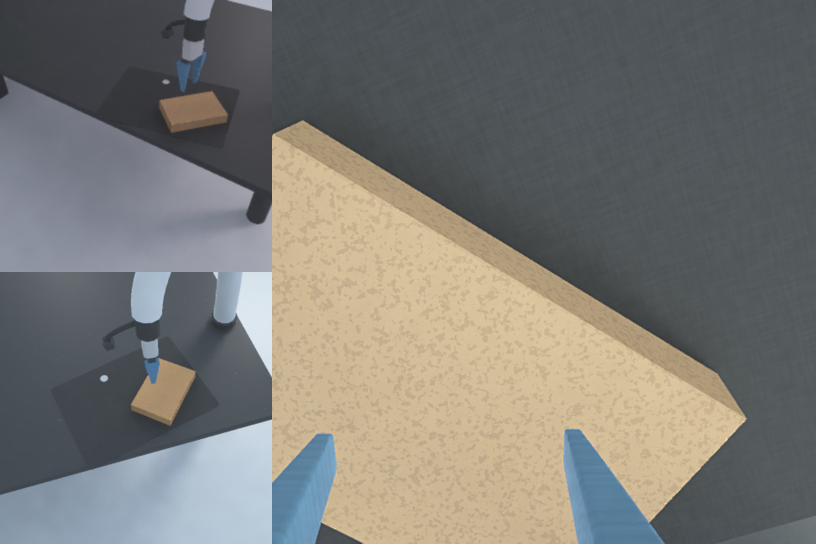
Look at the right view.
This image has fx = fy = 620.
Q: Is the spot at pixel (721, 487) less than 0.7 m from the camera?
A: yes
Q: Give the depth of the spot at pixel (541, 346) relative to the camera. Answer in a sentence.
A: The spot at pixel (541, 346) lies at roughly 0.220 m from the camera.
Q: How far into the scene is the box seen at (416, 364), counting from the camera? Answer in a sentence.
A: Seen from the camera, the box seen at (416, 364) lies at a depth of 0.219 m.
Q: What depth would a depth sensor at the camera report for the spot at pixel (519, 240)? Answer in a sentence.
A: The estimated depth of the spot at pixel (519, 240) from the camera is 0.240 m.
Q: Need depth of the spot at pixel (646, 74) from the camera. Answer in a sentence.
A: From the look of it, the spot at pixel (646, 74) is 0.222 m from the camera.
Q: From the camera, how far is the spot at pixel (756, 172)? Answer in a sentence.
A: The spot at pixel (756, 172) lies at roughly 0.238 m from the camera.
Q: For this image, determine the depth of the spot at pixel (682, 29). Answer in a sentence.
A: Measured from the camera, the spot at pixel (682, 29) is 0.218 m away.
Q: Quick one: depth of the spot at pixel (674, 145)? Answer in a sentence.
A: In this image, the depth of the spot at pixel (674, 145) is roughly 0.232 m.
